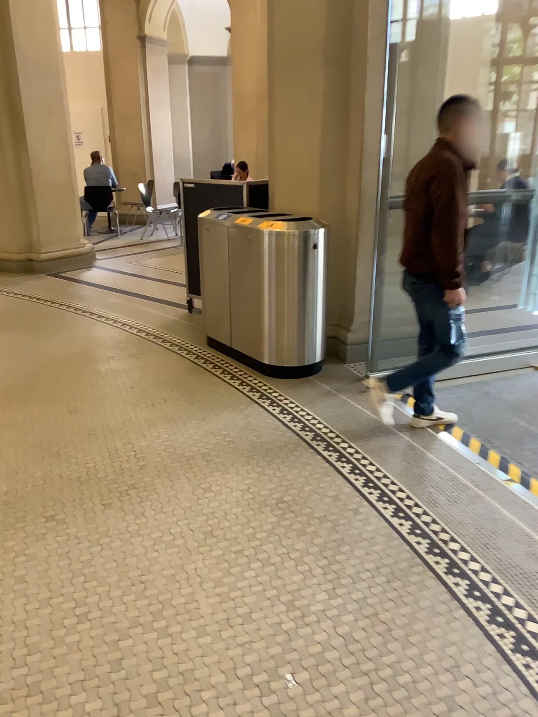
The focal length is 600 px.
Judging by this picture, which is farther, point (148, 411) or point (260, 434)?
point (148, 411)

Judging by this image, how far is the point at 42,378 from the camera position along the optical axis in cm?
400

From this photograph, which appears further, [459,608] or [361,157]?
[361,157]

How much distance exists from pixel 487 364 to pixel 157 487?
2519mm

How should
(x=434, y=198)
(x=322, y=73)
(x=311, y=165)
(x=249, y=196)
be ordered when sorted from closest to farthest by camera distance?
1. (x=434, y=198)
2. (x=322, y=73)
3. (x=311, y=165)
4. (x=249, y=196)

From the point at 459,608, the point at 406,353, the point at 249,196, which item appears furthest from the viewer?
the point at 249,196

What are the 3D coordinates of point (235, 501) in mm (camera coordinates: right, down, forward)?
(-153, 639, 2635)

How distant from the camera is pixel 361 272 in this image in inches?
162

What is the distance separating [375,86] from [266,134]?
998 mm

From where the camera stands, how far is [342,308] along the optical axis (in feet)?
14.1

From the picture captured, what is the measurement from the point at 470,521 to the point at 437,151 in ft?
5.59

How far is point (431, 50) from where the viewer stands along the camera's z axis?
382 centimetres

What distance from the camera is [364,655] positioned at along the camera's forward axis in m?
1.84

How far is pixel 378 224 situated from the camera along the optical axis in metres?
4.03

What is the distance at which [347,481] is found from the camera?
9.11 feet

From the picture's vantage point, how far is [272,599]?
2.07 meters

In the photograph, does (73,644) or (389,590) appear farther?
(389,590)

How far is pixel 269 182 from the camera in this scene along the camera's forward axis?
15.0 ft

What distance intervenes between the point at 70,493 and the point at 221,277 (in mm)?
1924

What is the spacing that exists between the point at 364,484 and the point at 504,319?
2.51 metres

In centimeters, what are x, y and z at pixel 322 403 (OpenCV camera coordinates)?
(31, 28, 360)

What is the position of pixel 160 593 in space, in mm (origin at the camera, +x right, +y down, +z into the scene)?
(-388, 835, 2102)

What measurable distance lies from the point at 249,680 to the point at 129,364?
2.80 meters
